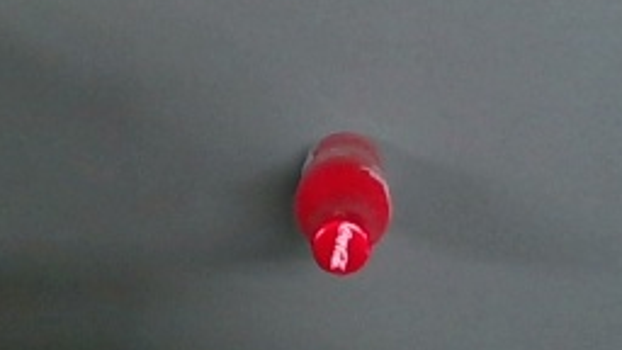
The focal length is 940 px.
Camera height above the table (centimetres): 60.2
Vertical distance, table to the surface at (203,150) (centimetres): 0.0
